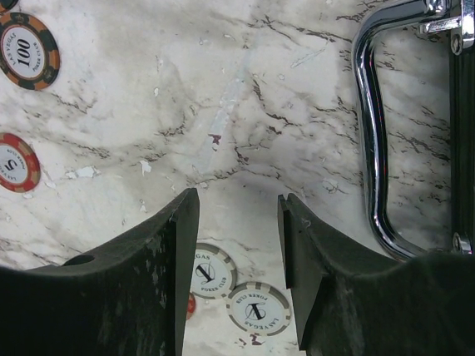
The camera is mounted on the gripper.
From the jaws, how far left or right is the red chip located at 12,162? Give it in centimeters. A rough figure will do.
15cm left
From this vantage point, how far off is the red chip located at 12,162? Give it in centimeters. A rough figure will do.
21cm
